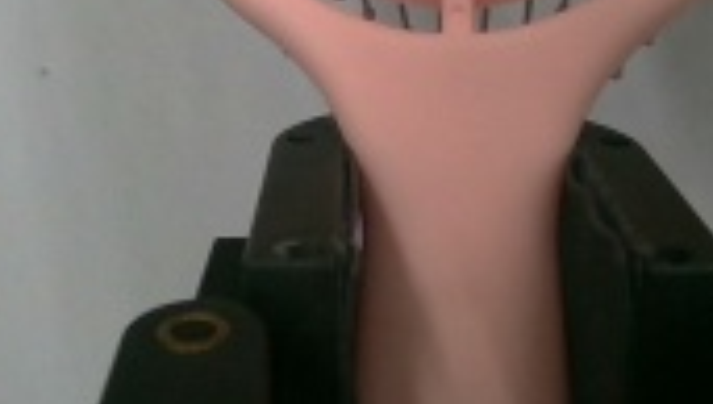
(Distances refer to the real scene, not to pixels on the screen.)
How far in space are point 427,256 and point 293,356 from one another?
1.5 centimetres

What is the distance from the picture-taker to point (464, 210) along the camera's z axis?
0.250 ft

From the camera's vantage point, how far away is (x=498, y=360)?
0.08 m

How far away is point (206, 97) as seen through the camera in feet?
0.55

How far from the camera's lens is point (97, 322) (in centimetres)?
16.0

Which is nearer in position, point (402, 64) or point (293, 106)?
point (402, 64)

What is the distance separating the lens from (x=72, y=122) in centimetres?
16.4

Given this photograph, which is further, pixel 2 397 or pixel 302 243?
pixel 2 397

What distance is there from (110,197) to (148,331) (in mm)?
102

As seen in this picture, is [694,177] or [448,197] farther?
[694,177]

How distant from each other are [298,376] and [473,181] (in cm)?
2.2

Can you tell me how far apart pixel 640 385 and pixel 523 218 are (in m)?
0.02

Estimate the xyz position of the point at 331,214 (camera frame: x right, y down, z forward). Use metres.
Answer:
(-0.002, 0.001, 0.073)

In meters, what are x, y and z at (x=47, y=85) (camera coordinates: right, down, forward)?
(-0.056, -0.021, 0.164)

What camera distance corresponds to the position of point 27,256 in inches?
6.31

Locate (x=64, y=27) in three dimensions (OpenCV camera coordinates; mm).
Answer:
(-54, -33, 166)

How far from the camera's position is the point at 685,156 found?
0.17 metres

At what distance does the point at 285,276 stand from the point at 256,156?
101 mm

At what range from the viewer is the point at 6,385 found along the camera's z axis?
0.16m

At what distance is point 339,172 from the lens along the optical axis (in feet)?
0.26

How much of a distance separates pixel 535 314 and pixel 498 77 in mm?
20
